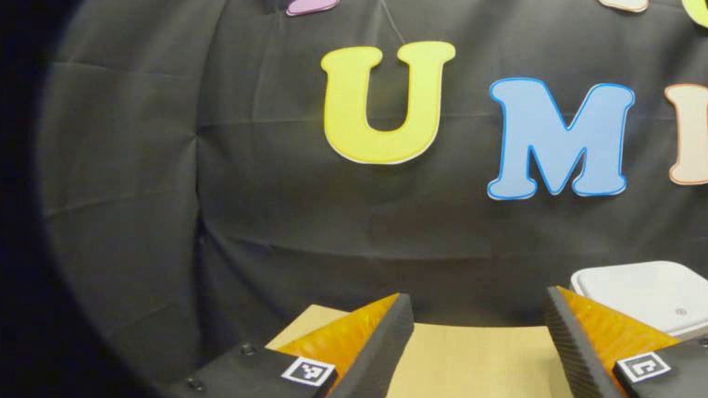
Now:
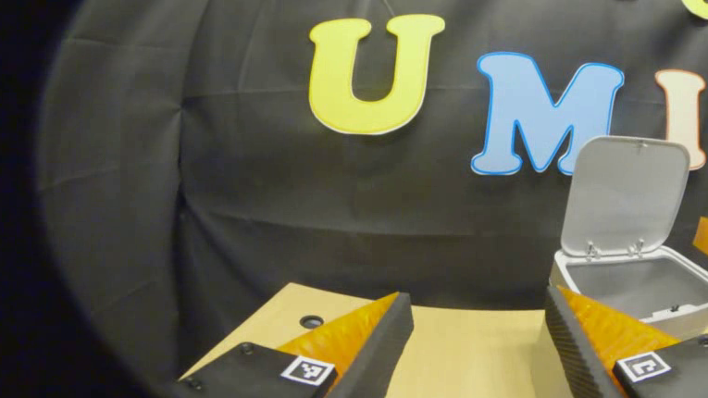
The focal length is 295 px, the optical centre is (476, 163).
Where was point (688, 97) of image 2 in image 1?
[698, 111]
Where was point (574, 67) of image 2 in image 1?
[585, 88]
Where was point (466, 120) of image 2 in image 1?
[481, 147]
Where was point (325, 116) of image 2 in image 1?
[341, 146]
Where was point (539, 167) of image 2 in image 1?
[554, 189]
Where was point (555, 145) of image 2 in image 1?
[569, 168]
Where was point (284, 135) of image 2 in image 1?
[301, 164]
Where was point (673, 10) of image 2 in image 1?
[678, 22]
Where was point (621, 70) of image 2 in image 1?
[631, 89]
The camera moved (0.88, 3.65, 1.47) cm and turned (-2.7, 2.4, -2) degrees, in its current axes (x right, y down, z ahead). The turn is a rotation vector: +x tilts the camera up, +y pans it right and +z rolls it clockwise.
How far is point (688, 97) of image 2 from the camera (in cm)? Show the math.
In image 1: (698, 111)
Lens distortion: too large to triangulate
Estimated depth ≈ 70.8 cm
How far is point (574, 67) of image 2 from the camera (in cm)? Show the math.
In image 1: (585, 88)
Lens distortion: too large to triangulate
Estimated depth ≈ 69.5 cm
